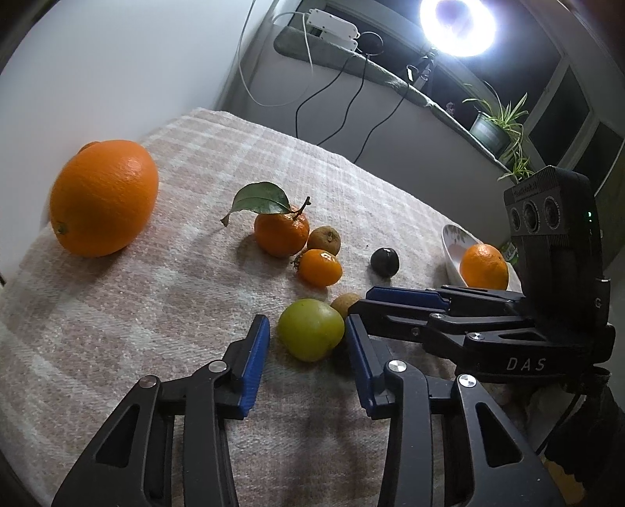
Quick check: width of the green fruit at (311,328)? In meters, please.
0.032
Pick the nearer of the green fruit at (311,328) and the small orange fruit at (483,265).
green fruit
